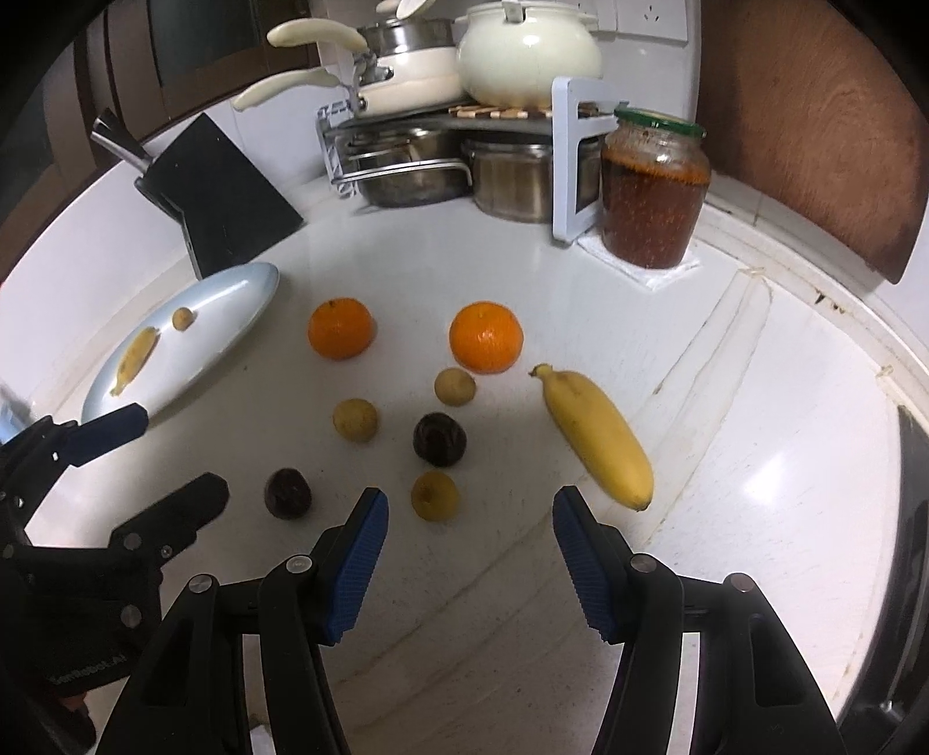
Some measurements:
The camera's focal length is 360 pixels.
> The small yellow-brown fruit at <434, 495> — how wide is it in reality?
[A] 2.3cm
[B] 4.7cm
[A]
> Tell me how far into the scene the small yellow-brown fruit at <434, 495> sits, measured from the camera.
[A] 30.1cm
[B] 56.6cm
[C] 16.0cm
[C]
